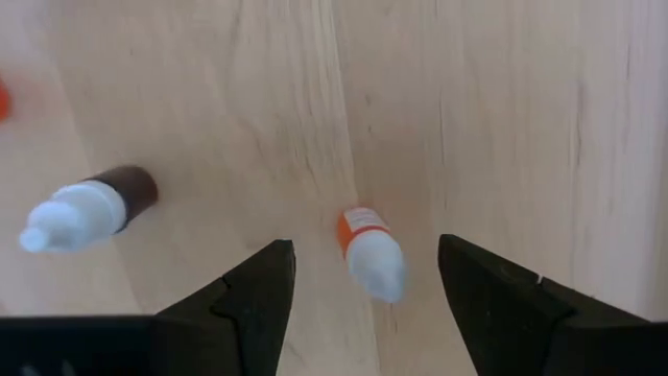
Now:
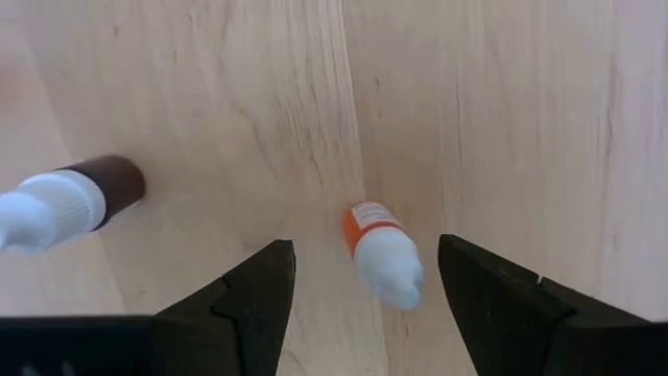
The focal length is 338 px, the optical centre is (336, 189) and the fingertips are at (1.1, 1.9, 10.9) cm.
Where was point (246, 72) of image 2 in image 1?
[249, 88]
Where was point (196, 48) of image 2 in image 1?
[205, 67]
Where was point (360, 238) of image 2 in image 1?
[351, 241]
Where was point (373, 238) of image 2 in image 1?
[362, 241]
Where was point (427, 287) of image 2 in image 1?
[409, 285]
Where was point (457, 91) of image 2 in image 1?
[440, 105]
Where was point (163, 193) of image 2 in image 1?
[173, 199]
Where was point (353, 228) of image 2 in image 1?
[345, 231]
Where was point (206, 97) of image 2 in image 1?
[212, 111]
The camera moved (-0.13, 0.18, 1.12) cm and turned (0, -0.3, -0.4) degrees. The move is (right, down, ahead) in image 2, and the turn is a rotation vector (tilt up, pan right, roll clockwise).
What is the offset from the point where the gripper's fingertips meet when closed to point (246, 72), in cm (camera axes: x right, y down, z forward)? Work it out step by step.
In image 1: (249, 88)
Lens distortion: small
Corrected for the turn = (249, 88) rotated by (0, 0.3, 0.4) degrees = (252, 88)
Disparity in y = 88 − 72 = 16 px
Pixels from centre = 88 − 189 = -101 px
Depth = (focal length × move down − pixels from centre × move ahead) ÷ disparity = (338 × 0.18 − (-101) × 1.12) ÷ 16 = (60.84 − (-113.12)) ÷ 16 = 173.96 ÷ 16 = 10.9 cm
Right of the camera = (x − centre x) × depth ÷ focal length = (246 − 336) × 10.9 ÷ 338 = -2.9 cm
Down from the camera = (y − centre y) × depth ÷ focal length = (72 − 189) × 10.9 ÷ 338 = -3.8 cm
Offset = (right, down, depth) − fingertips = (-2.9, -3.8, 10.9) − (1.1, 1.9, 10.9) = (-4.0, -5.7, 0.0) cm
If I closed now, would that point be between the fingertips? no
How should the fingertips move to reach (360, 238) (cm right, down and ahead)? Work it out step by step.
In image 1: (351, 241)
Lens distortion: small
Corrected for the turn = (351, 241) rotated by (0, 0.3, 0.4) degrees = (352, 241)
Disparity in x = 352 − 360 = -8 px, too small to triangulate
Estimated depth ≈ 9.2 cm
Right of the camera = (x − centre x) × depth ÷ focal length = (360 − 336) × 9.2 ÷ 338 = 0.7 cm
Down from the camera = (y − centre y) × depth ÷ focal length = (238 − 189) × 9.2 ÷ 338 = 1.3 cm
Offset = (right, down, depth) − fingertips = (0.7, 1.3, 9.2) − (1.1, 1.9, 10.9) = (-0.4, -0.6, -1.7) cm
If I closed now, would that point be between the fingertips? maybe
